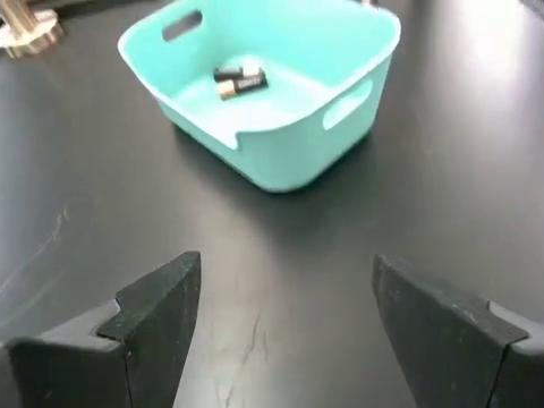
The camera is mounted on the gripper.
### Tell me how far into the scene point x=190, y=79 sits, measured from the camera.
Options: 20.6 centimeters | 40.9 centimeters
40.9 centimeters

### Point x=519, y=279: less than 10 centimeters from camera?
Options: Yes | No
No

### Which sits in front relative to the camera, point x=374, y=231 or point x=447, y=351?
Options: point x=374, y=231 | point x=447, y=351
point x=447, y=351

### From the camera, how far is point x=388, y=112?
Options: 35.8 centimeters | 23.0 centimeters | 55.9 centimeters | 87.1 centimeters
35.8 centimeters

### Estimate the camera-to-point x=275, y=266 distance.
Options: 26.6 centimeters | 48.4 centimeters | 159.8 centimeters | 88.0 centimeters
26.6 centimeters

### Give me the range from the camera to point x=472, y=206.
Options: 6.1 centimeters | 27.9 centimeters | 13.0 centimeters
27.9 centimeters

